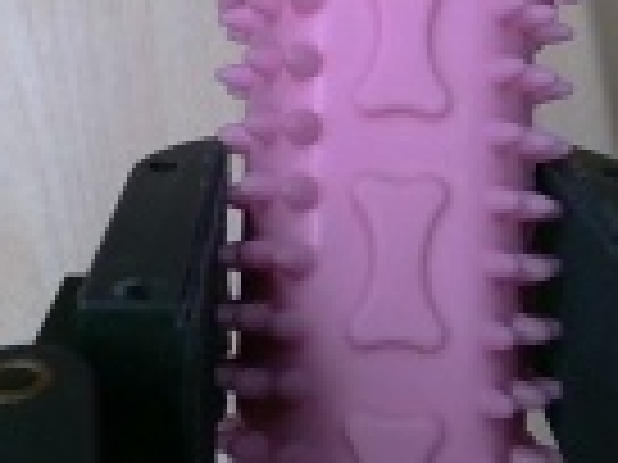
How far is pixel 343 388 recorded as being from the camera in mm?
78

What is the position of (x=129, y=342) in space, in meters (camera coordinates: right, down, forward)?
(-0.013, 0.008, 0.069)

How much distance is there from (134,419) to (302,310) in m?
0.016

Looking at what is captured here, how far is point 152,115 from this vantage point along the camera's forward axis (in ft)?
0.689

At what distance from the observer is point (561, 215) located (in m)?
0.084

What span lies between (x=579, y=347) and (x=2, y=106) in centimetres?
16.2

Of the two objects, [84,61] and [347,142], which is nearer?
[347,142]

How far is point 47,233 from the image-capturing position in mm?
208

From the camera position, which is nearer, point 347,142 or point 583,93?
point 347,142

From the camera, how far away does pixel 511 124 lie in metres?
0.079

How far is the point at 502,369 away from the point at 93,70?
0.505ft

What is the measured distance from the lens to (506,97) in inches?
3.14

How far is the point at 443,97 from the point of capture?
7.9 cm

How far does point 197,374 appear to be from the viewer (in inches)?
2.79

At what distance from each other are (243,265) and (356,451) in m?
0.017

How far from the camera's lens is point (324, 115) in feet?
0.262

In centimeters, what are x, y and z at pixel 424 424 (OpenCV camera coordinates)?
(0.9, 1.5, 7.7)

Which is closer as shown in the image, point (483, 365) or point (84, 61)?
point (483, 365)

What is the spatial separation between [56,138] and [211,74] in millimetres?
36

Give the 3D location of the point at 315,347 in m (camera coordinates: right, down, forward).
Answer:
(0.000, 0.009, 0.079)

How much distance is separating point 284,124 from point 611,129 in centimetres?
13.9
